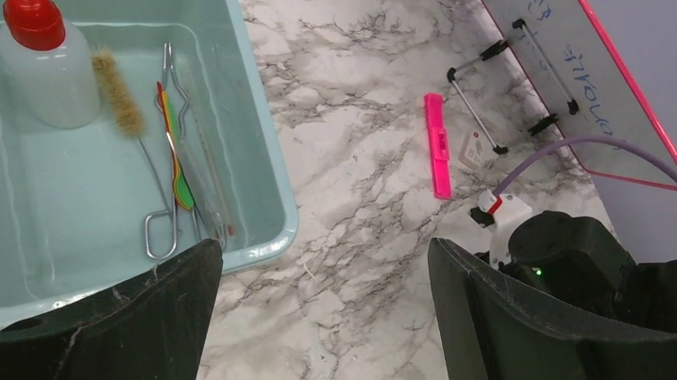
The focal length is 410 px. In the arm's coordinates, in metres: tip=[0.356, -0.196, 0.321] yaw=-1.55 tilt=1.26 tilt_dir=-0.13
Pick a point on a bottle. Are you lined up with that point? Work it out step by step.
Bottle: pixel (43, 49)
Where the gripper would land if lowered straight down: (211, 313)
Gap right in the image ≈ -0.156 m
Gap up in the image ≈ 0.176 m
Image right, in the arm's axes = (cos(yaw), sin(yaw)) = (cos(-1.55), sin(-1.55)) = (0.021, -1.000)
Image up, in the arm's axes = (-sin(yaw), cos(yaw)) = (1.000, 0.021)
Move = gap right × image right + gap up × image up = -0.156 × (0.021, -1.000) + 0.176 × (1.000, 0.021) = (0.173, 0.160) m
New position = tip + move = (0.356, -0.196) + (0.173, 0.160) = (0.529, -0.036) m
Length of the move = √(0.173² + 0.160²) = 0.236 m
Lined up (within 0.02 m)? 0.236 ≥ 0.02, so no
